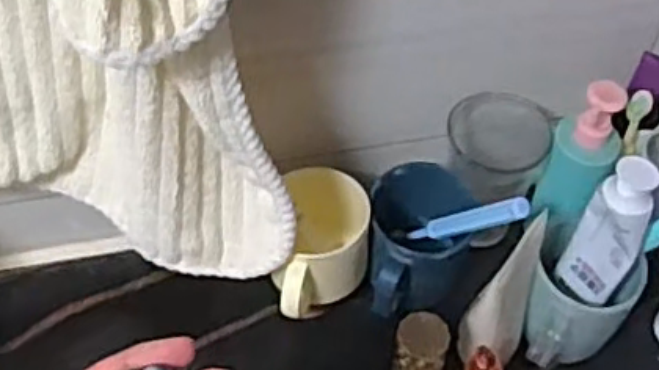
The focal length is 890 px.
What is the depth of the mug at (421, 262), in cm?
71.6
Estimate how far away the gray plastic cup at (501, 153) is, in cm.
74.5
